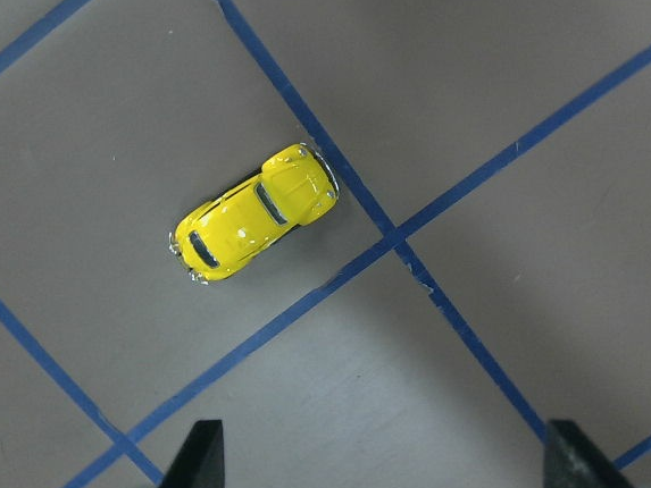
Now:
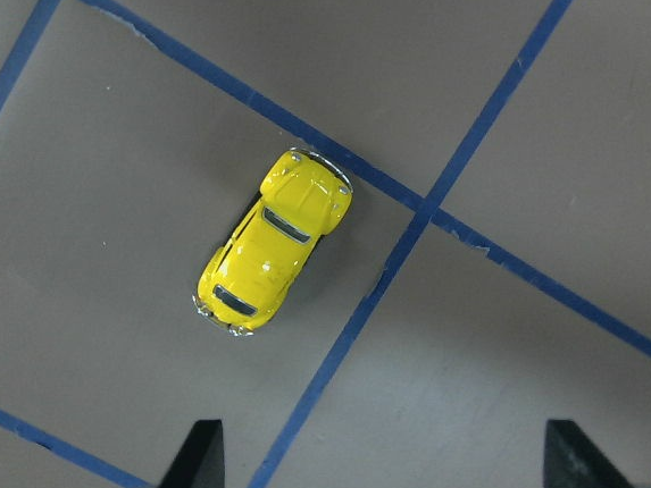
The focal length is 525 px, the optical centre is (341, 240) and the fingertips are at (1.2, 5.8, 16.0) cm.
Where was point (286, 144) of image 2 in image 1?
[298, 138]
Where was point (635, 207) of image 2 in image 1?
[567, 300]
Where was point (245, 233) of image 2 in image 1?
[235, 197]
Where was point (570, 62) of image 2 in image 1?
[559, 162]
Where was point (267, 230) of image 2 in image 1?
[253, 202]
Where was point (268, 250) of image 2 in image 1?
[248, 219]
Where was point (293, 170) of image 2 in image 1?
[295, 162]
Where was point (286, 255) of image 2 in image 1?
[261, 229]
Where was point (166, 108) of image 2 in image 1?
[211, 68]
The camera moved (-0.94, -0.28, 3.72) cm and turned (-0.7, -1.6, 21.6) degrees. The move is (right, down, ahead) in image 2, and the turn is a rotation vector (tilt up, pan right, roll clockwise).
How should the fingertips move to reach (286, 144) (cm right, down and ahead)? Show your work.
Same point in image 1: (298, 138)
Lens distortion: small
With the camera's turn undone = (298, 138) rotated by (0.7, 1.6, -21.6) degrees = (277, 152)
Disparity in x = 277 - 286 = -9 px, too small to triangulate
Depth by eye ≈ 29.4 cm
Right of the camera = (x - centre x) · depth / focal length = (286 - 341) · 29.4 / 525 = -3.1 cm
Down from the camera = (y - centre y) · depth / focal length = (144 - 240) · 29.4 / 525 = -5.4 cm
Offset = (right, down, depth) - fingertips = (-3.1, -5.4, 29.4) - (1.2, 5.8, 16.0) = (-4.3, -11.2, 13.4) cm
If I closed now, would that point be between the fingertips? no
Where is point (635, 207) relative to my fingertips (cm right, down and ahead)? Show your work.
Same point in image 1: (567, 300)
Lens distortion: small
With the camera's turn undone = (567, 300) rotated by (0.7, 1.6, -21.6) degrees = (589, 203)
Disparity in x = 589 - 635 = -46 px
Pixels from centre = 589 - 341 = 248 px
Depth = (focal length · move right - pixels from centre · move ahead) / disparity = (525 · (-0.94) - 248 · 3.72) / (-46) = (-493.5 - 922.56) / (-46) = -1416.06 / (-46) = 30.8 cm
Right of the camera = (x - centre x) · depth / focal length = (635 - 341) · 30.8 / 525 = 17.2 cm
Down from the camera = (y - centre y) · depth / focal length = (207 - 240) · 30.8 / 525 = -1.9 cm
Offset = (right, down, depth) - fingertips = (17.2, -1.9, 30.8) - (1.2, 5.8, 16.0) = (16.0, -7.7, 14.8) cm
If I closed now, would that point be between the fingertips? no
